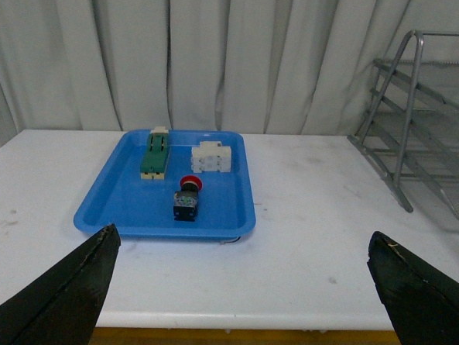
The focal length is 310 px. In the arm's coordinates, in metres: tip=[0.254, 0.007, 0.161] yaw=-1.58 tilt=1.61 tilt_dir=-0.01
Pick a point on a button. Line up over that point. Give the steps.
Button: pixel (187, 199)
Spot straight below the gripper: below the image
Error right in the image ≈ -0.040 m
Error up in the image ≈ 0.317 m
Image right, in the arm's axes = (cos(yaw), sin(yaw)) = (cos(-1.58), sin(-1.58)) = (-0.009, -1.000)
Image up, in the arm's axes = (-sin(yaw), cos(yaw)) = (1.000, -0.009)
Move = error right · image right + error up · image up = -0.040 · (-0.009, -1.000) + 0.317 · (1.000, -0.009) = (0.317, 0.037) m
Goal = tip + move = (0.254, 0.007) + (0.317, 0.037) = (0.571, 0.044) m
Distance to move = √(0.317² + 0.037²) = 0.319 m
Lined up to begin with (within 0.02 m)? 0.319 ≥ 0.02, so no
